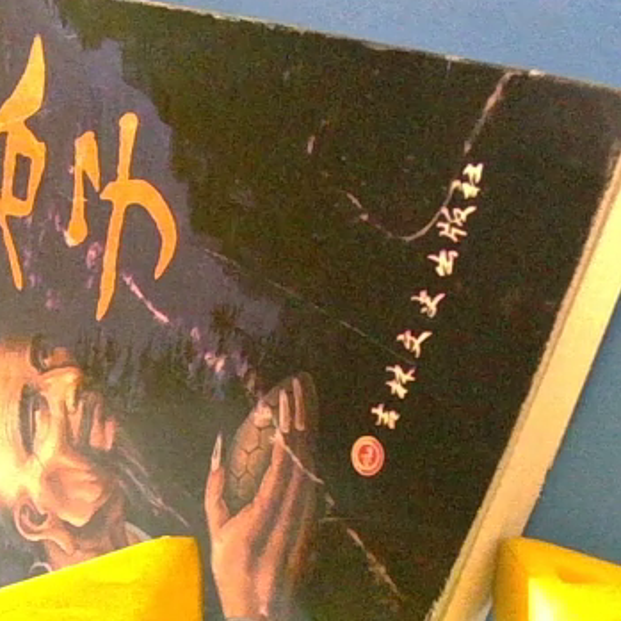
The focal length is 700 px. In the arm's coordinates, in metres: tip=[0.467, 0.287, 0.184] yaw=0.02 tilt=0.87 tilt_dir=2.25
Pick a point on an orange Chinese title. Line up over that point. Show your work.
Orange Chinese title: at (164, 217)
Spot straight below the gripper: (349, 570)
Error right in the picture: about -0.035 m
Error up in the picture: about 0.055 m
Picture right, in the arm's axes = (cos(yaw), sin(yaw)) = (cos(0.02), sin(0.02)) = (1.000, 0.020)
Picture up, in the arm's axes = (-sin(yaw), cos(yaw)) = (-0.020, 1.000)
Move = error right * picture right + error up * picture up = -0.035 * (1.000, 0.020) + 0.055 * (-0.020, 1.000) = (-0.036, 0.054) m
New position = tip + move = (0.467, 0.287) + (-0.036, 0.054) = (0.431, 0.341) m
Length of the move = sqrt((-0.036)^2 + 0.054^2) = 0.065 m
Lined up to begin with (within 0.02 m)? 0.065 >= 0.02, so no
